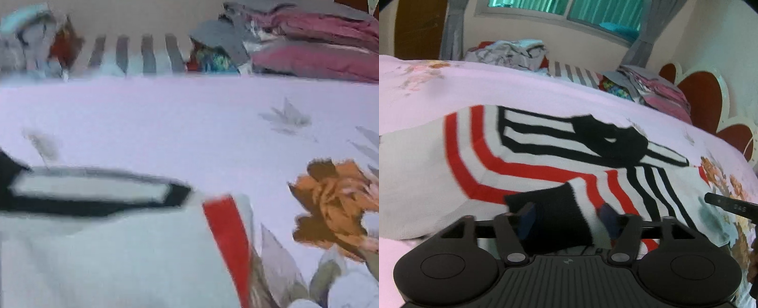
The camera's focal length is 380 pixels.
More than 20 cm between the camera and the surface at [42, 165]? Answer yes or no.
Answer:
Yes
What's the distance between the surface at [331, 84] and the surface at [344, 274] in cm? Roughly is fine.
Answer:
About 31 cm
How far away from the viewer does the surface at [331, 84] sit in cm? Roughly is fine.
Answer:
About 45 cm
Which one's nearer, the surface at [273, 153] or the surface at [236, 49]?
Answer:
The surface at [273, 153]
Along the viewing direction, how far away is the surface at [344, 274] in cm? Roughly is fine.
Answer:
About 20 cm
